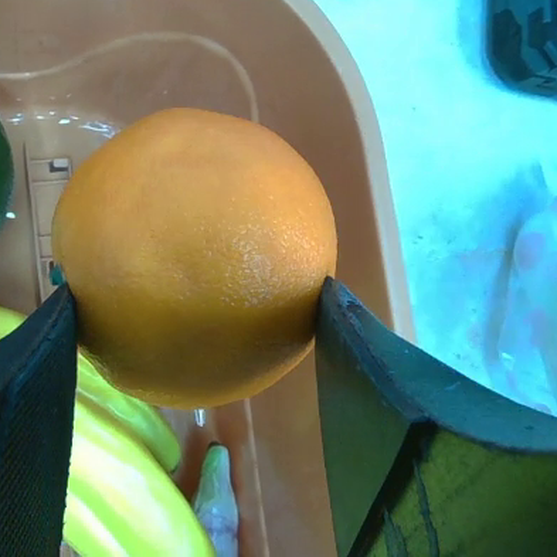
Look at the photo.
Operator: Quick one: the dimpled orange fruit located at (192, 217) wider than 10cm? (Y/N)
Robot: N
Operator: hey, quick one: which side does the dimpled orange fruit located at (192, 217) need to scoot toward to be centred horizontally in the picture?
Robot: Right
